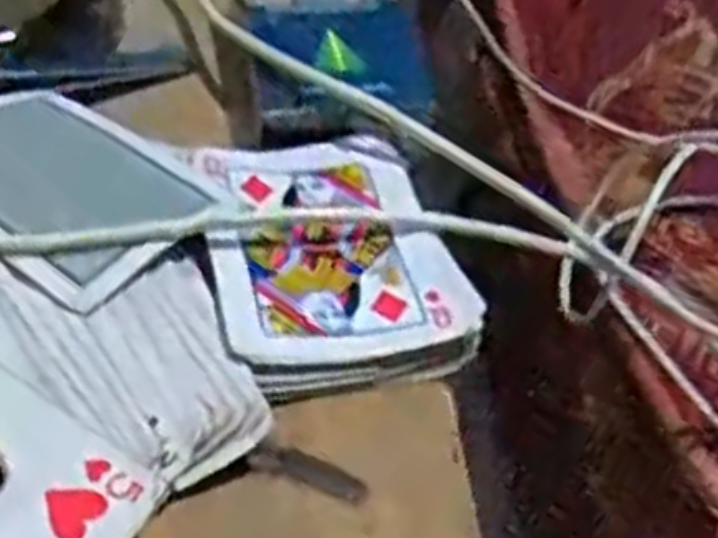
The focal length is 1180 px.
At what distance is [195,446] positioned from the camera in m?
0.261

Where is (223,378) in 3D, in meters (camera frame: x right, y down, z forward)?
(-0.032, 0.026, 0.280)

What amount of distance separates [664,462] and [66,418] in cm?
26.5

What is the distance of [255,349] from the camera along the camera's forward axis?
0.289m

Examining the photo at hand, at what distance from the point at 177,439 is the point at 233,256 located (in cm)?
6.6

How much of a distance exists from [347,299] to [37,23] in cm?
14.5

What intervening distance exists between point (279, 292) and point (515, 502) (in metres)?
0.188

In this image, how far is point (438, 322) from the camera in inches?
11.91

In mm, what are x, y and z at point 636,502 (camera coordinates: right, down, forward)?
(104, 88, 443)

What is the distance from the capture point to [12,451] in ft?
0.839

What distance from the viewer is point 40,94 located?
1.164ft

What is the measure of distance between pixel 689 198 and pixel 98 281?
0.400 meters

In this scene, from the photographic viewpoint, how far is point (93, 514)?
247mm

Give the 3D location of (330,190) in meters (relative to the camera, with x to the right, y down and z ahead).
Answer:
(-0.008, -0.022, 0.343)

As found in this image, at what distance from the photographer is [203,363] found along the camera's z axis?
0.931 feet

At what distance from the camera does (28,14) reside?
14.62 inches

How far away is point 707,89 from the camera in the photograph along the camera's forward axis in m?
0.702

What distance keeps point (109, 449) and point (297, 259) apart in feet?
0.271
